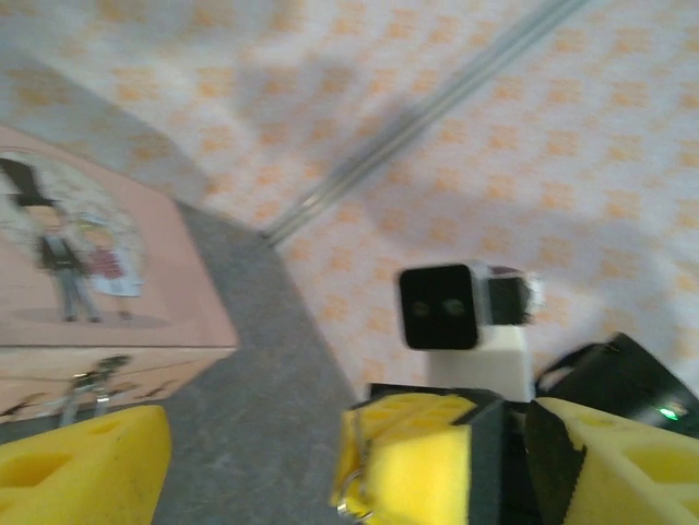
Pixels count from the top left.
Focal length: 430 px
Q: Distance from camera to the point at column 665, row 393: does it exceed 10 centimeters?
A: Yes.
Q: Now find how far the point at column 470, row 375 is from the padlock near column 93, row 381. Give it in centimeters.
A: 22.3 centimeters.
Q: Quick one: the point at column 590, row 240 nearer the lens than the padlock near column 93, row 381?
A: No.
